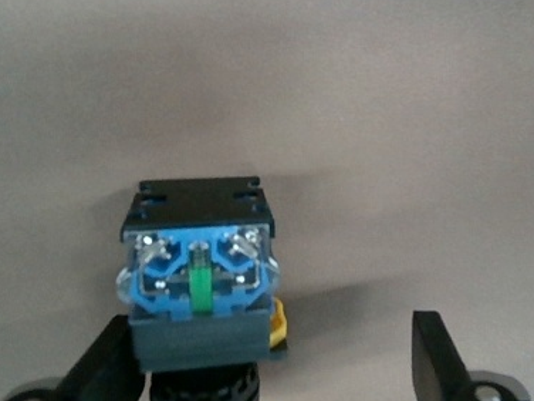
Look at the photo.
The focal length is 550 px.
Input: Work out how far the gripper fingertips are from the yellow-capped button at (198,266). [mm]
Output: 50
